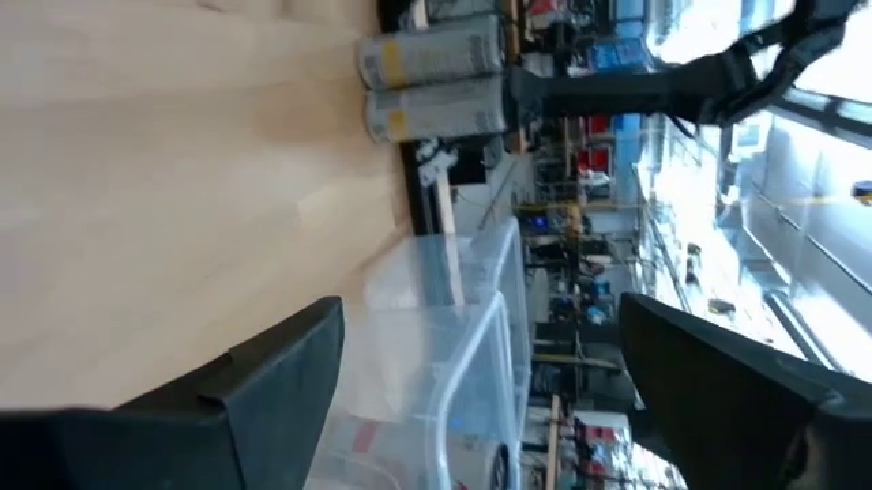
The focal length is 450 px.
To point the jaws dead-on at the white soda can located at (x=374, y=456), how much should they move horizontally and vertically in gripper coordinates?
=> 4.8 centimetres left / 18.3 centimetres down
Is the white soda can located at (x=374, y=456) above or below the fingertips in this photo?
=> below
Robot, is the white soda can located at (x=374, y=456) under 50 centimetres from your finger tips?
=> yes
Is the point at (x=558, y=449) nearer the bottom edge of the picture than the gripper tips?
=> yes
